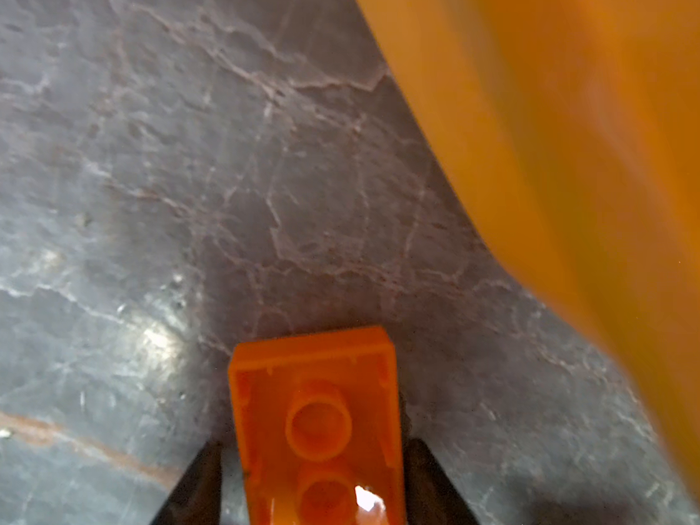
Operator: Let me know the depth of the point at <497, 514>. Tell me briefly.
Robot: It's 4.4 inches away.
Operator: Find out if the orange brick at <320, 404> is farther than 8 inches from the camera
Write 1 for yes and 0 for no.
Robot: 0
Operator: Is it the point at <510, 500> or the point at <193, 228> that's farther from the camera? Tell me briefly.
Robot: It's the point at <510, 500>.
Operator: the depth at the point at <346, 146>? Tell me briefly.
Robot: 3.4 inches.
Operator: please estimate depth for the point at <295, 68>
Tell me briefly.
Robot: Estimated at 3.2 inches.
